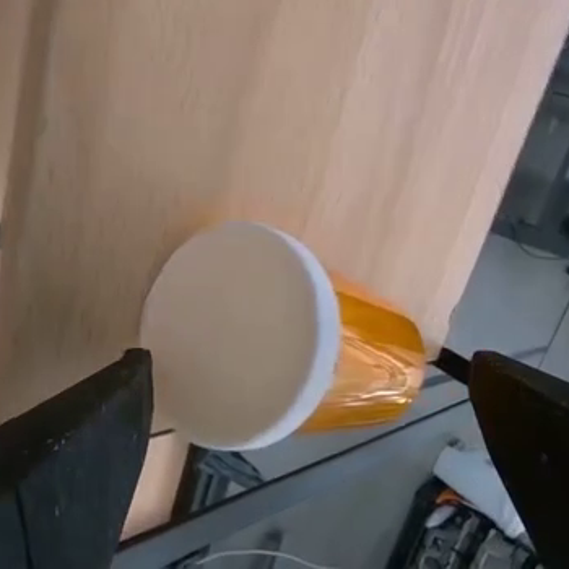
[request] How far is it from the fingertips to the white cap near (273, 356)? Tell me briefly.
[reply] Right now, the white cap near (273, 356) is 13 mm from the gripper tips.
